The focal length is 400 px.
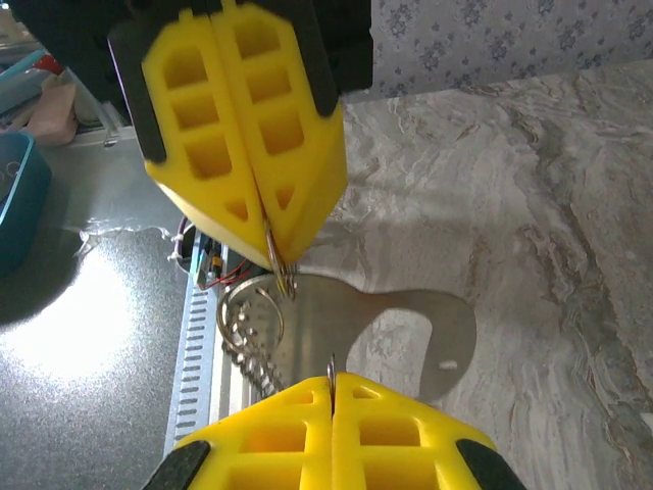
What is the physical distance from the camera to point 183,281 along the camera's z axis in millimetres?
471

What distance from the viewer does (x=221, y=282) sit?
451 mm

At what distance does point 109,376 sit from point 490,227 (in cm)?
44.9

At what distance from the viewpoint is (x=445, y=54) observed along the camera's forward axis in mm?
660

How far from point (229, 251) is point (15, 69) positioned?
646 mm

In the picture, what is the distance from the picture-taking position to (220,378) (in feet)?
1.288

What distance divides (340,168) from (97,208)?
22.02 inches

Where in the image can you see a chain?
[255, 357]

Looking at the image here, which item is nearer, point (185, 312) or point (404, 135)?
point (185, 312)

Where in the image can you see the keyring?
[278,273]

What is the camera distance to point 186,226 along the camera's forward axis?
52.2cm

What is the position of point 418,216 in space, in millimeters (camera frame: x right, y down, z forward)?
(112, -35, 491)

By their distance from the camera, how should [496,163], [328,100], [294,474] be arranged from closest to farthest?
1. [294,474]
2. [328,100]
3. [496,163]

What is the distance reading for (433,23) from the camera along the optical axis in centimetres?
62.0

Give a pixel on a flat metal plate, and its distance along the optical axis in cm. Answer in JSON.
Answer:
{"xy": [453, 332], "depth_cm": 39.5}

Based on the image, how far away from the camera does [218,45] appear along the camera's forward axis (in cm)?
9.8

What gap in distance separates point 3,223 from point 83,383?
224 mm

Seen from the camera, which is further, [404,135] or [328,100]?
[404,135]

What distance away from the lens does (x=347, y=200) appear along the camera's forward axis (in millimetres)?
520

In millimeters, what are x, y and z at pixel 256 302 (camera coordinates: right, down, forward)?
(-22, 17, 122)
